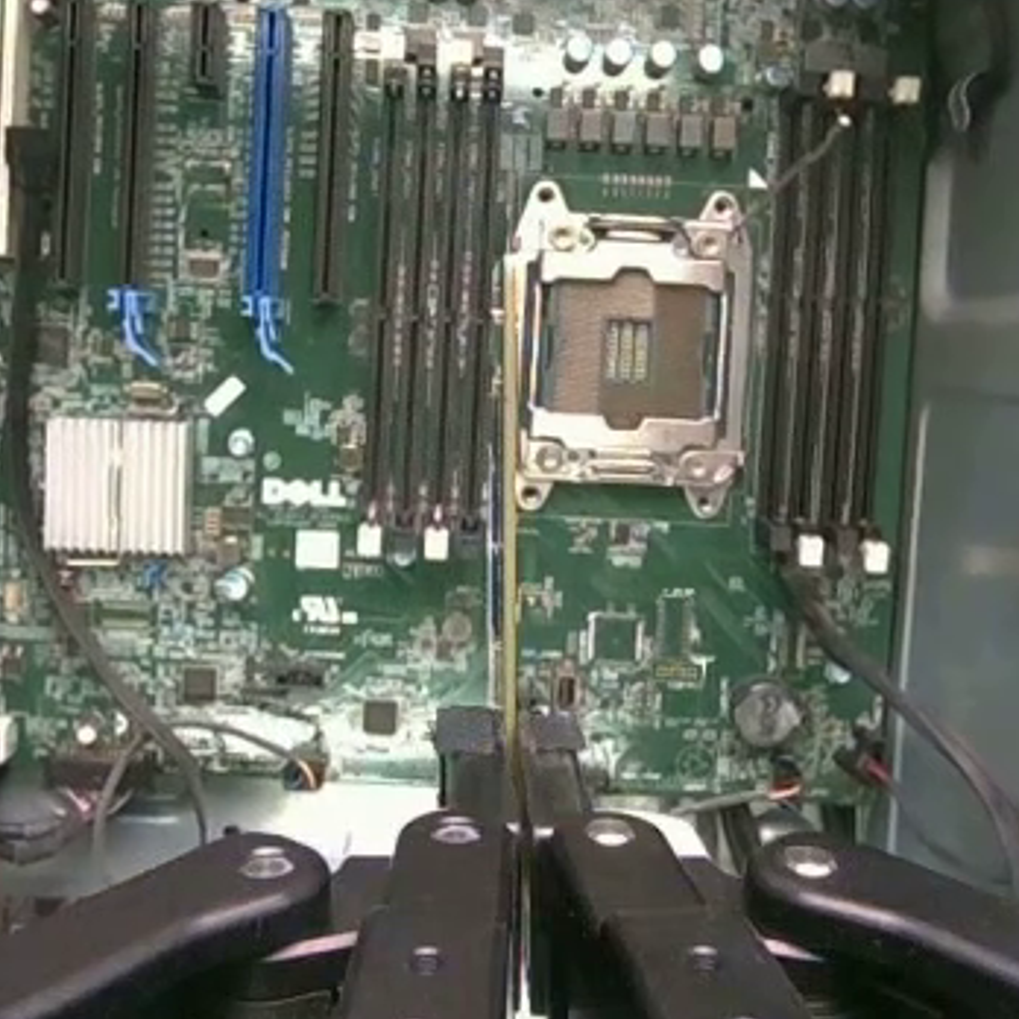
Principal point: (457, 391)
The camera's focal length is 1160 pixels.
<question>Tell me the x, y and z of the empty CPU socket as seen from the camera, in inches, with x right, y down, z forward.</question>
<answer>(2.1, -0.6, 14.3)</answer>
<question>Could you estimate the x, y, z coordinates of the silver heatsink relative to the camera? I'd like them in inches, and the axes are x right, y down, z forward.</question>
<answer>(-4.2, 1.2, 14.1)</answer>
